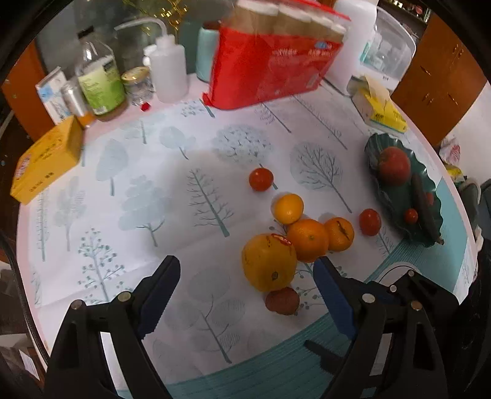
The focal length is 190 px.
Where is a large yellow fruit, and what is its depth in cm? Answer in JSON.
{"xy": [268, 262], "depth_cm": 14.6}
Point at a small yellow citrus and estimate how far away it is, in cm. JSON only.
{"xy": [287, 209], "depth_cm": 19.5}
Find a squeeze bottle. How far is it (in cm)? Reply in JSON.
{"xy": [169, 74], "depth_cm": 24.0}
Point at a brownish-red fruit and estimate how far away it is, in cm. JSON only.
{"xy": [282, 301], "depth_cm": 15.6}
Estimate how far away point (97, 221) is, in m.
0.188
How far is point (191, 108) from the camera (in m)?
0.285
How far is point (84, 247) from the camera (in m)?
0.172
